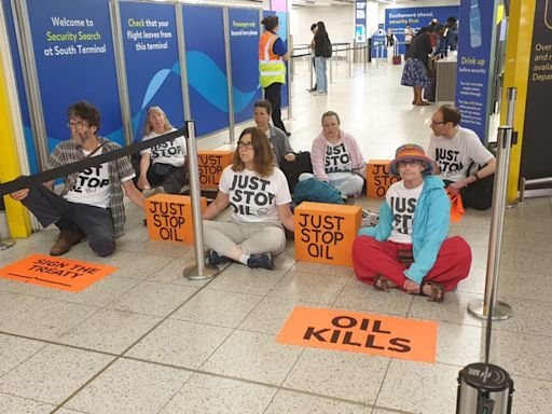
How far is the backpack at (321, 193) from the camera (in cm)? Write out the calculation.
Edge pixels: (291, 195), (341, 193)
True span ~ 38.7 cm
Apparent span = sqrt((341 - 291)**2 + (195 - 193)**2) = 50 px
Focal length ~ 570 px
Distance = focal length * true span / apparent span = 570 * 38.7 / 50 = 441.2 cm
